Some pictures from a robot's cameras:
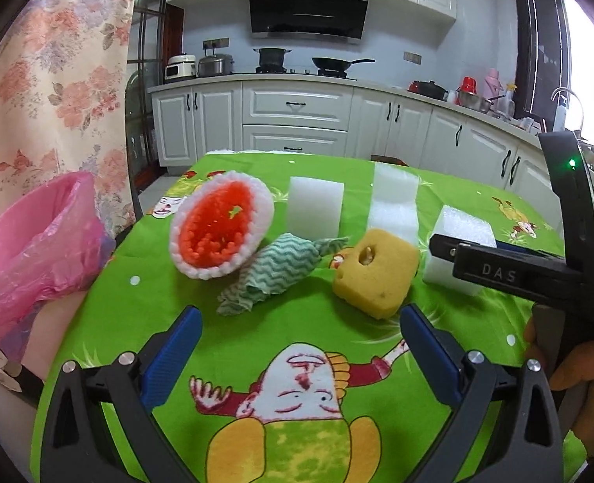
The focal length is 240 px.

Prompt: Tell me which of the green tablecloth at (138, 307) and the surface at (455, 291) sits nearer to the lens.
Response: green tablecloth at (138, 307)

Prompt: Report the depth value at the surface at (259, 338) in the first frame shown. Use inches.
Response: 6.1

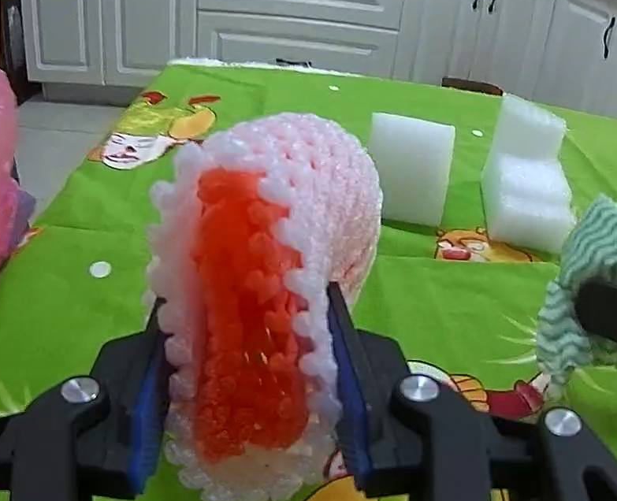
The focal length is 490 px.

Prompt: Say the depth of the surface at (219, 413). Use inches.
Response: 3.6

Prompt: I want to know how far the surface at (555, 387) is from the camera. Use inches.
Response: 6.6

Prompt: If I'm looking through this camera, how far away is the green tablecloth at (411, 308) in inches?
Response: 9.2

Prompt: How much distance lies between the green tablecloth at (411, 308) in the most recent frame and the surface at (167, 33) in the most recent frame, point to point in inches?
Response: 66.2

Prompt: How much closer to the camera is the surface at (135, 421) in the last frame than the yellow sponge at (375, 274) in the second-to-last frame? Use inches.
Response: 3.6

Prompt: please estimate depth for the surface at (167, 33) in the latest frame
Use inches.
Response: 62.8

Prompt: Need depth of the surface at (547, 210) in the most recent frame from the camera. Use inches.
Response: 10.7

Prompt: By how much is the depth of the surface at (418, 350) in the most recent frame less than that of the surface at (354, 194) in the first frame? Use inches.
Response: 4.3

